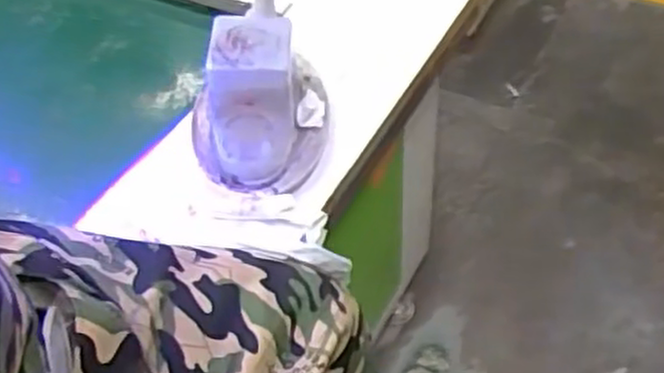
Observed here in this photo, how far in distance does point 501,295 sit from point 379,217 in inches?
18.17

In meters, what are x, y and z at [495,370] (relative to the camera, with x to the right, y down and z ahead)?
(0.346, 0.391, 1.580)

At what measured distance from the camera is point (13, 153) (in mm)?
1092

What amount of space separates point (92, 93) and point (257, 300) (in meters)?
0.62

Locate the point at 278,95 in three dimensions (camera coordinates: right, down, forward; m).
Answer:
(-0.064, -0.110, 0.924)

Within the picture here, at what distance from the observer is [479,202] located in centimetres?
188.5

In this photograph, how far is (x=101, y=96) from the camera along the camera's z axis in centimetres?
116.9

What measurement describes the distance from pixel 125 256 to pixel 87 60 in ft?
2.06

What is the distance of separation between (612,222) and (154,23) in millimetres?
1147

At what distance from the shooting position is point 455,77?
222.2cm

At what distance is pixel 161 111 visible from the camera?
3.681 feet

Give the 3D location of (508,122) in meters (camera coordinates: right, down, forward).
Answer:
(0.482, -0.175, 2.042)

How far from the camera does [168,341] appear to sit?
65.7 centimetres

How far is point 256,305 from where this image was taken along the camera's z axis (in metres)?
0.69

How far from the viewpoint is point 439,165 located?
1.99 meters

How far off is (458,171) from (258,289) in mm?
1327

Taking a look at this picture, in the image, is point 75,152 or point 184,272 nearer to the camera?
point 184,272

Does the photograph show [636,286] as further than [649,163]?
No

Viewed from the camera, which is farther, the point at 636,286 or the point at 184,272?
the point at 636,286

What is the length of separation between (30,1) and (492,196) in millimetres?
1127

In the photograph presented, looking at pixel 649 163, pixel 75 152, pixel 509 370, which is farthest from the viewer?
pixel 649 163

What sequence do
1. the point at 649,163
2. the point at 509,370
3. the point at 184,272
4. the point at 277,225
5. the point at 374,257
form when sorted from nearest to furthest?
the point at 184,272 → the point at 277,225 → the point at 374,257 → the point at 509,370 → the point at 649,163

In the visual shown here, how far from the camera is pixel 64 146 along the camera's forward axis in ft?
3.58
